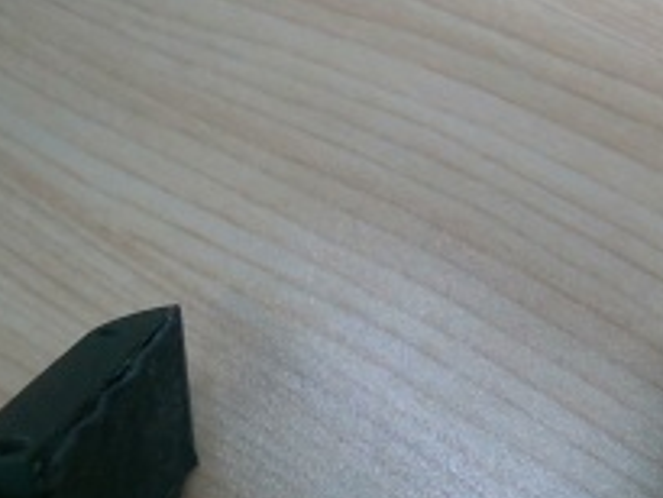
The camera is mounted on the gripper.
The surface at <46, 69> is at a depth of 143mm.
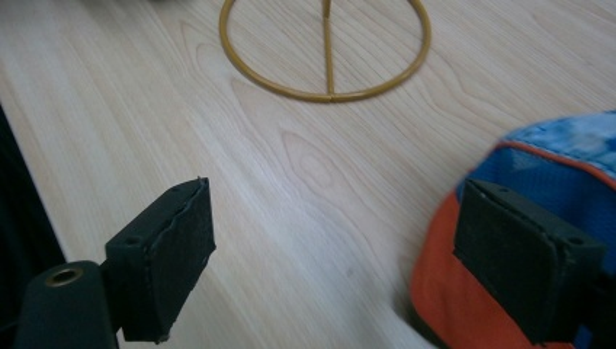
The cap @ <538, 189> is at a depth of 99mm.
